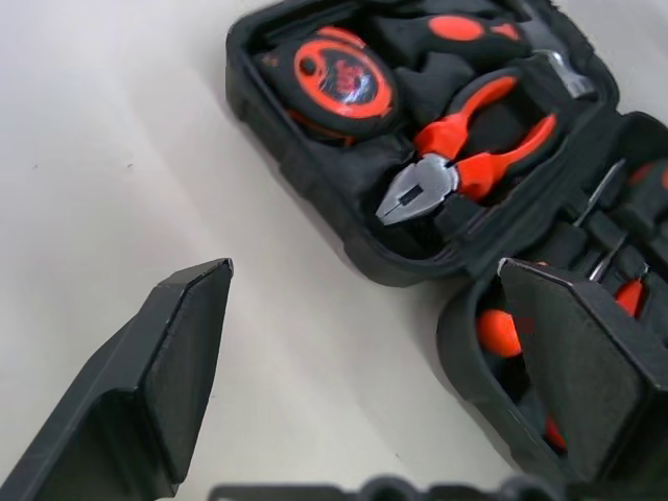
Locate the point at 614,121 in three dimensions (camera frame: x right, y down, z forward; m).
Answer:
(0.171, -0.079, 0.246)

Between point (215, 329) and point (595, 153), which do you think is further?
point (595, 153)

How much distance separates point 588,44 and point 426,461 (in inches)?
10.93

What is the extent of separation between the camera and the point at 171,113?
17.2 cm

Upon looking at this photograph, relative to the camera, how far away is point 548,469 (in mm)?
146

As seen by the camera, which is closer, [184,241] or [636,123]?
[184,241]

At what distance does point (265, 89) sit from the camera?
16.4 centimetres

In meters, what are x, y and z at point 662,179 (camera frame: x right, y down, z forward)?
(0.187, -0.042, 0.230)

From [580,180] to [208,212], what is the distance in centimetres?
19.5

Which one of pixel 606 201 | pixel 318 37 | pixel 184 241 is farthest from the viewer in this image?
pixel 606 201

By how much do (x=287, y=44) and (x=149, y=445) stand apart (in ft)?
0.541

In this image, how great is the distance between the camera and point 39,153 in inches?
5.78

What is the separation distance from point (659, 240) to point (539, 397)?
18.8 centimetres

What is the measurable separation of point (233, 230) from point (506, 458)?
144 millimetres

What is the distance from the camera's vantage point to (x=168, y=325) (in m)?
0.068

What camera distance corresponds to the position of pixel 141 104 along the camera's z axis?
0.554ft

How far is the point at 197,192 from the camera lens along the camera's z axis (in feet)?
0.534

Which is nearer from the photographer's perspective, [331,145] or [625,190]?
[331,145]

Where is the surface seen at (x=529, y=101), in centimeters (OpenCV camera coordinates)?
(11.0, -8.4, 22.8)

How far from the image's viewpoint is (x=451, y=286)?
0.188 metres

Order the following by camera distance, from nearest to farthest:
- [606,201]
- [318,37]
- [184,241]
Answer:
[184,241] → [318,37] → [606,201]

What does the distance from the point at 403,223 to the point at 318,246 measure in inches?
1.42

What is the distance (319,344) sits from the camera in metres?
0.157
